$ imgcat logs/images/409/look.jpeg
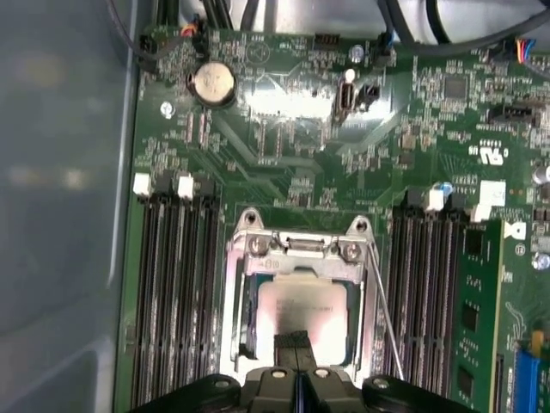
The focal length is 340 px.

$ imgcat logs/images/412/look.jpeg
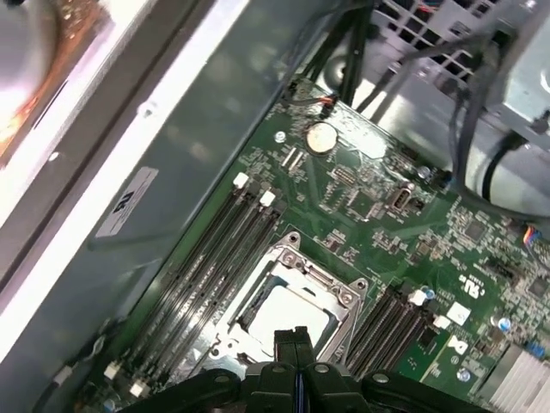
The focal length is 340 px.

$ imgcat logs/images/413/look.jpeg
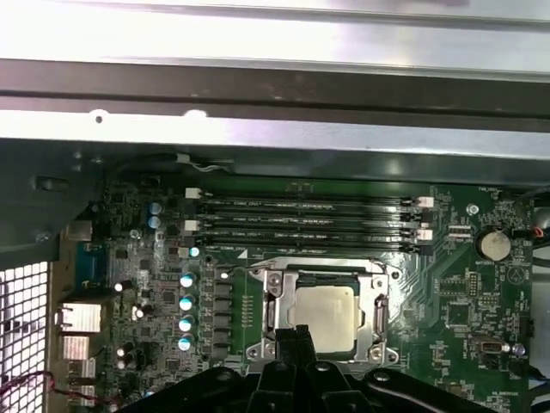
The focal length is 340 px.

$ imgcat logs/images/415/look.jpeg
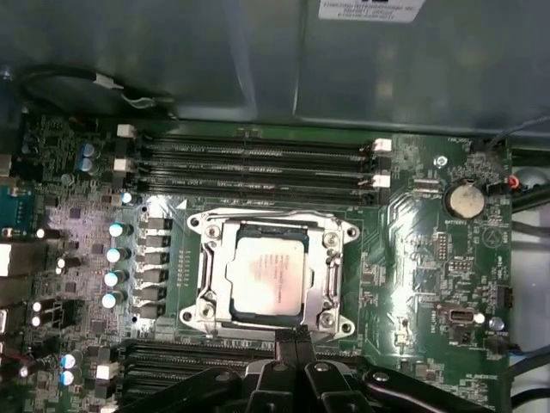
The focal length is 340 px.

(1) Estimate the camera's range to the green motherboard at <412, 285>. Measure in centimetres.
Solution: 20.1 cm
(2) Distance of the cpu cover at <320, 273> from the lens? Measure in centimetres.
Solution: 19.5 cm
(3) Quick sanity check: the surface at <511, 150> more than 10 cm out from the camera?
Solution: yes
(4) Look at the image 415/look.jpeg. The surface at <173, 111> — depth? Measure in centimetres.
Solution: 20.8 cm
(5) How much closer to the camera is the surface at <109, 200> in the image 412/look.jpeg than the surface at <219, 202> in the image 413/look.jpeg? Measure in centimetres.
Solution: 14.3 cm
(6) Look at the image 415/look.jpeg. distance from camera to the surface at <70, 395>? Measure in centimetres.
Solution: 19.9 cm
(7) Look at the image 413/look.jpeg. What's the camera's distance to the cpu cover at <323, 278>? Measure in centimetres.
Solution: 22.5 cm
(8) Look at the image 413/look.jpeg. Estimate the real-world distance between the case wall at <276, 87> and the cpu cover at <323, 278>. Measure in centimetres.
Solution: 16.6 cm
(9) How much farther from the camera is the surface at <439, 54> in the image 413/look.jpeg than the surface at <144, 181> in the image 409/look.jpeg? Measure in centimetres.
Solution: 10.3 cm
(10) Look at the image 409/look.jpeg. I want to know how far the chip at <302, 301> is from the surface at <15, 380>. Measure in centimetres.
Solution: 11.2 cm
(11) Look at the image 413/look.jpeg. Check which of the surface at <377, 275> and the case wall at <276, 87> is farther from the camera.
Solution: the surface at <377, 275>
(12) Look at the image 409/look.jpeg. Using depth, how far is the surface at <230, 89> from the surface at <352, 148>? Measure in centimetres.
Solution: 6.8 cm
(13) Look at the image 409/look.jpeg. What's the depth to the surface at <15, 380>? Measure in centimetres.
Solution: 10.7 cm
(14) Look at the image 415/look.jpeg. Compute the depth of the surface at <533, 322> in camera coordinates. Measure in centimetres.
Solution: 21.1 cm
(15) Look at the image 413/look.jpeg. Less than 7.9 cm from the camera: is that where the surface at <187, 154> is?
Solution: no
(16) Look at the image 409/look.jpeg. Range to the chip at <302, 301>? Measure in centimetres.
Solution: 16.4 cm
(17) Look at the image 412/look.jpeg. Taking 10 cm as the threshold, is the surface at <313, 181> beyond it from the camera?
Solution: yes
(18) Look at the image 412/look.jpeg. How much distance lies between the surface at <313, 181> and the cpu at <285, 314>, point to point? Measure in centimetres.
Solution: 9.1 cm
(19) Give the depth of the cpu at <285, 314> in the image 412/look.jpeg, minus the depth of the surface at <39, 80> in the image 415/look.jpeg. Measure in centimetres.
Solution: 6.4 cm
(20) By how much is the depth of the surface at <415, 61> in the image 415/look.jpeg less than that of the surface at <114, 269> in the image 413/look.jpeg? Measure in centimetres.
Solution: 9.7 cm
